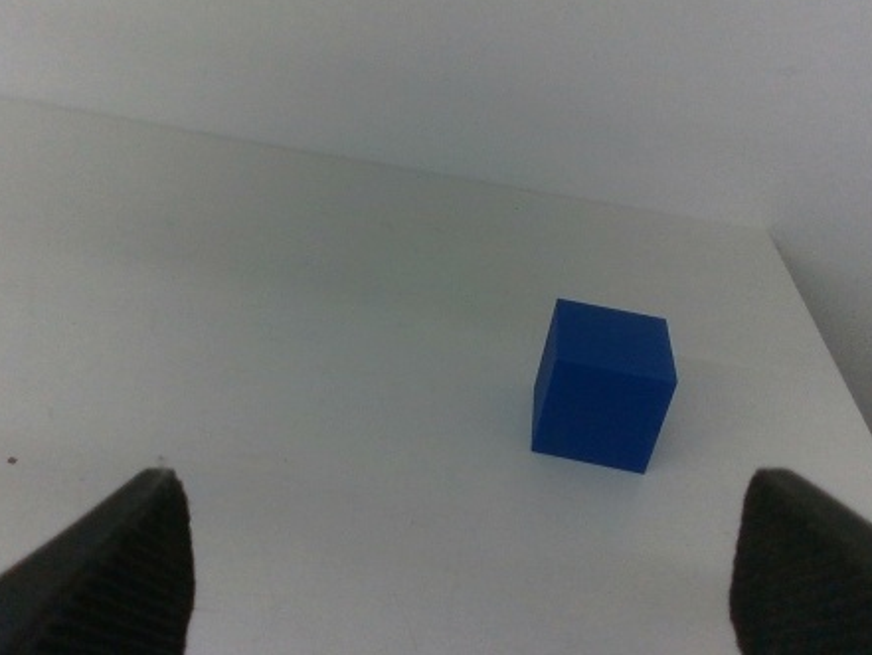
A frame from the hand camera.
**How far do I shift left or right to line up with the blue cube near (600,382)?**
6.7 cm to the right.

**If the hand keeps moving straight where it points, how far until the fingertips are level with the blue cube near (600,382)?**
~22.6 cm.

